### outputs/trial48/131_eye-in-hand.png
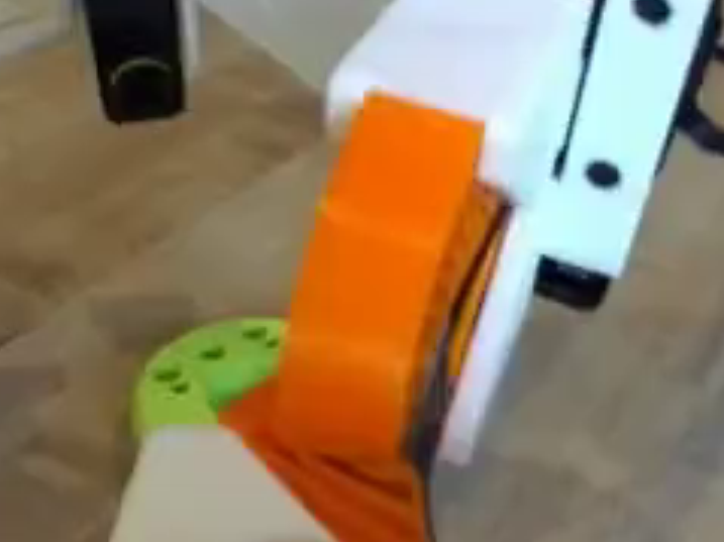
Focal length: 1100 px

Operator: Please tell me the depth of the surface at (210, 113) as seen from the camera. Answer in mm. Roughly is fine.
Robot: 587
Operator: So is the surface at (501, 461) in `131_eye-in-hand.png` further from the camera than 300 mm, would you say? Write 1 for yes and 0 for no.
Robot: 1
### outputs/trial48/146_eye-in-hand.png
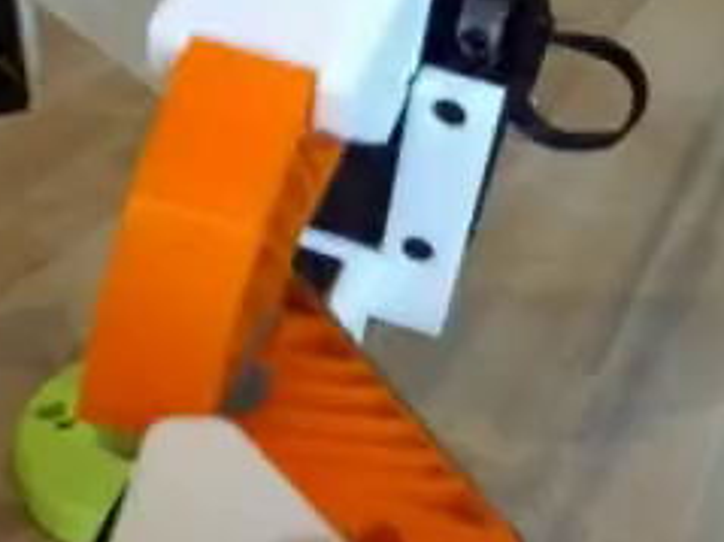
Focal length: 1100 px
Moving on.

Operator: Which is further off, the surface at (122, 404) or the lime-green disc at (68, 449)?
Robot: lime-green disc at (68, 449)
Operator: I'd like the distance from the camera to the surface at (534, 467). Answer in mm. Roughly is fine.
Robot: 398
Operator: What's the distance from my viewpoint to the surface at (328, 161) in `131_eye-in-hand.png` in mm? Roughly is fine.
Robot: 560
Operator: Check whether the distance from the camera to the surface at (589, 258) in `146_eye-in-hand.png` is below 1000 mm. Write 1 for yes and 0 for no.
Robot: 1
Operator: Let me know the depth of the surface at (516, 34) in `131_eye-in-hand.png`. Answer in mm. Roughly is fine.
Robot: 170
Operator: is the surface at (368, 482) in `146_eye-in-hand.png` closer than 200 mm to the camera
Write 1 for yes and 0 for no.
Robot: 1
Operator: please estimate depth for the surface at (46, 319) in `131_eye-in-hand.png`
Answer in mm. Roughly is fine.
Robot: 438
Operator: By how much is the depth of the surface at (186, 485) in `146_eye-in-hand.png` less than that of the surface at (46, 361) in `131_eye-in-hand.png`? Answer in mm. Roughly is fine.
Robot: 303
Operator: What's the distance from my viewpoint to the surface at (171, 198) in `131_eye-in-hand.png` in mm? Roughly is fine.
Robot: 516
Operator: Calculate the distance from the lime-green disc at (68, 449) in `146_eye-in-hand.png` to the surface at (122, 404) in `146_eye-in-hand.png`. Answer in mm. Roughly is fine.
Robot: 236
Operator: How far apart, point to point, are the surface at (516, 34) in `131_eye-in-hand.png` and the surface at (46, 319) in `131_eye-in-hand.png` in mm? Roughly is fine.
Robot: 311
